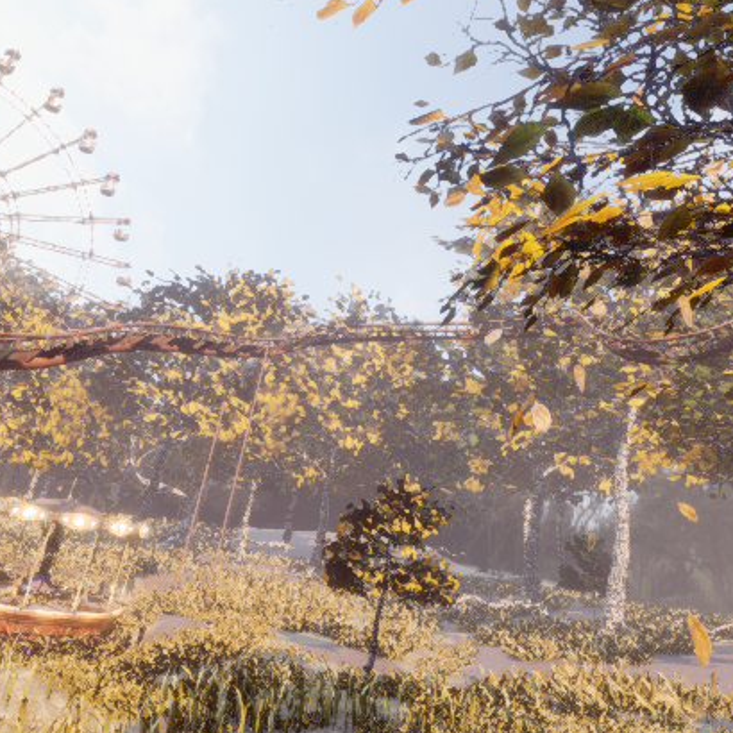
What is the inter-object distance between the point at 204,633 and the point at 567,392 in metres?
30.1

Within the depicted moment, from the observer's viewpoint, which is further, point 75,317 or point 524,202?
point 75,317

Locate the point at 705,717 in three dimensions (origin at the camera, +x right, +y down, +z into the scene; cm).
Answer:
(968, 986, 1810)

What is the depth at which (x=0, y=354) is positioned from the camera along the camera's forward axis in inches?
702

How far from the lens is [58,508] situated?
26.8m

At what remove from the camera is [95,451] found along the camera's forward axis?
259 ft

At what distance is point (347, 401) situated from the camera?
73055 mm

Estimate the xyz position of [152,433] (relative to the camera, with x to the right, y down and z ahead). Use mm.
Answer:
(-22352, 6503, 60363)

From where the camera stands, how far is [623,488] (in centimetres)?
4577

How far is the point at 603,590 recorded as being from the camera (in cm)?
4553

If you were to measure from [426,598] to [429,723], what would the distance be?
10323mm

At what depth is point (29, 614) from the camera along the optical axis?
78.0ft

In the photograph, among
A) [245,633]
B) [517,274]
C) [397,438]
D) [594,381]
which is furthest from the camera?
[397,438]

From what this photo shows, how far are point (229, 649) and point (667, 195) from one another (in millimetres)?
24254

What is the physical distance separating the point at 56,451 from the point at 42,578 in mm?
21702

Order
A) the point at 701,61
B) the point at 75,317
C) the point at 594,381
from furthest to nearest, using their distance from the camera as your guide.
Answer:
the point at 75,317 > the point at 594,381 > the point at 701,61

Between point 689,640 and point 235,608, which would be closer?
point 235,608

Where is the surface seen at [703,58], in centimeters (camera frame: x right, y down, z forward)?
(273, -252, 443)

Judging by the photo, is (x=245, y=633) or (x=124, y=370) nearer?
(x=245, y=633)

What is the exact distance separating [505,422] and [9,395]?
39485 mm

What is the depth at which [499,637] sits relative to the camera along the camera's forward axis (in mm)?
32089

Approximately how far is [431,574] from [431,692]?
7.35 m

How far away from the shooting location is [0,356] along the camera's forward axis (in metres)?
17.8
